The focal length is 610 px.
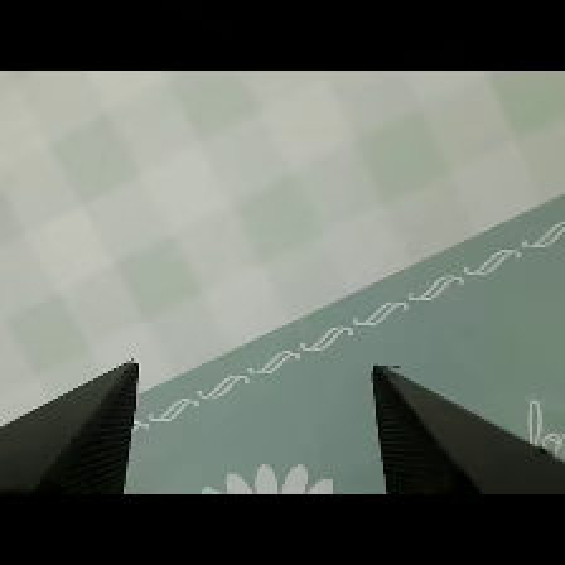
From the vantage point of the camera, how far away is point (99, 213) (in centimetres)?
35.2

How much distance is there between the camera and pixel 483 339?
355mm

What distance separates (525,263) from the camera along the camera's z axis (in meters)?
0.35

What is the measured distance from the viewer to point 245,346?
0.36 meters

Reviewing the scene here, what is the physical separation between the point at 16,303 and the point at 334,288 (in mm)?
191

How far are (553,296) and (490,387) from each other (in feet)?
0.21

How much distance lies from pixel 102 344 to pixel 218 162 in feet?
0.43

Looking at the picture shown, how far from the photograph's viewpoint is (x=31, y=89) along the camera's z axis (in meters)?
0.34

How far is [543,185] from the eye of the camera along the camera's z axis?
33.7 centimetres

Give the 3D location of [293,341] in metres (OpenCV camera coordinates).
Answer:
(0.019, 0.030, 0.362)

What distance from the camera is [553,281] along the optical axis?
34.7 centimetres

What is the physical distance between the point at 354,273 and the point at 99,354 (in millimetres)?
161

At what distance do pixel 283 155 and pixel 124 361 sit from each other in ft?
0.51

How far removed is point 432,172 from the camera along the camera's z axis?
1.110 ft

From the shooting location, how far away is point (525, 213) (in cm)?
34.1

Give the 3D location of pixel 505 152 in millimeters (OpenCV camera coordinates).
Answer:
(134, -77, 334)

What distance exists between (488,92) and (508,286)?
109 mm

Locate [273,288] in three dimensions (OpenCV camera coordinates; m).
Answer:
(0.006, -0.002, 0.356)
